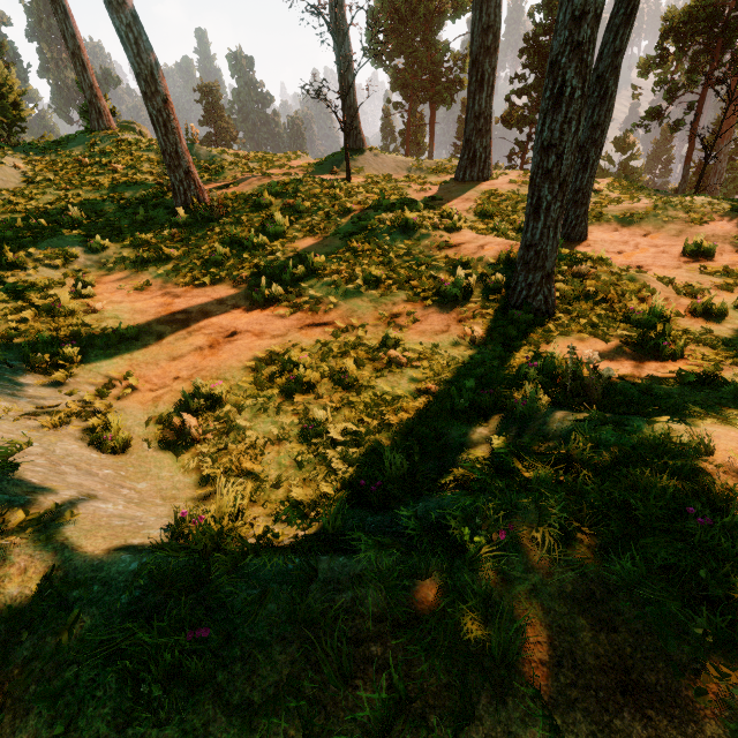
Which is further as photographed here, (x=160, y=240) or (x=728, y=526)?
(x=160, y=240)

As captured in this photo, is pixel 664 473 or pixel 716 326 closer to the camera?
pixel 664 473

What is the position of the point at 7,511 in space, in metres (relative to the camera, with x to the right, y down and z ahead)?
(-2.33, 0.92, 2.38)

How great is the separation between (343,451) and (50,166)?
1942 centimetres

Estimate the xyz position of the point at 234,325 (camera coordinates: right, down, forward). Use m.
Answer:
(-2.61, -0.84, 7.18)

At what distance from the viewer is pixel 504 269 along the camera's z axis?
7945mm

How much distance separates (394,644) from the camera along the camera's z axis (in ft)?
5.60

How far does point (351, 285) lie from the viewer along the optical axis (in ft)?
25.9

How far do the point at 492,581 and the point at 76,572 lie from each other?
91.7 inches

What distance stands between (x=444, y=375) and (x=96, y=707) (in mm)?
4736

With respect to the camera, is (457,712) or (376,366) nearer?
(457,712)

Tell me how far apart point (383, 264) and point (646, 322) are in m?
5.23

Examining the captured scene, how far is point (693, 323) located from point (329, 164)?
15.9m

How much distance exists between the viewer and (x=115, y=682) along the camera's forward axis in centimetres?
163

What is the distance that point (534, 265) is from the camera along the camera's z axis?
20.8 feet

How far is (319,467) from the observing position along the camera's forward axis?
411cm

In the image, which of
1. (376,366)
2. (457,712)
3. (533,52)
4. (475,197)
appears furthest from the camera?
(533,52)

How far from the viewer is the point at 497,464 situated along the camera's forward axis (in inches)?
130

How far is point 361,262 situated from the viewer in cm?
885

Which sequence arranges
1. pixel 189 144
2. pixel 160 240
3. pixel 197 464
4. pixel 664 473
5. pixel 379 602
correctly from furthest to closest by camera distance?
1. pixel 189 144
2. pixel 160 240
3. pixel 197 464
4. pixel 664 473
5. pixel 379 602

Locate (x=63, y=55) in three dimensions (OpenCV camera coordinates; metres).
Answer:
(-65.51, -67.24, 79.25)

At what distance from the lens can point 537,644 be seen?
1.78 metres

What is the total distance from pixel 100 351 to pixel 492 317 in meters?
6.95
